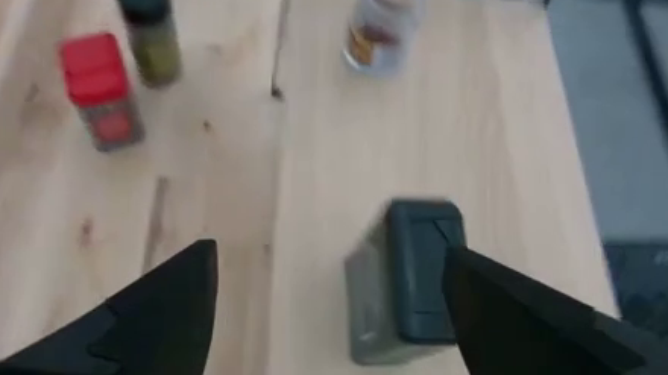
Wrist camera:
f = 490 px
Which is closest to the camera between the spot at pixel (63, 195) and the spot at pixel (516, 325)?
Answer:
Between the spot at pixel (516, 325) and the spot at pixel (63, 195), the nearer to the camera turns out to be the spot at pixel (516, 325).
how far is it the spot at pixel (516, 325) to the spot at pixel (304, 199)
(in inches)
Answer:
A string stretched from the spot at pixel (516, 325) to the spot at pixel (304, 199) would measure 8.1 in.
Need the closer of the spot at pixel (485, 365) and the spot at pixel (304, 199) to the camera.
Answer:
Of the spot at pixel (485, 365) and the spot at pixel (304, 199), the shallower in depth is the spot at pixel (485, 365).
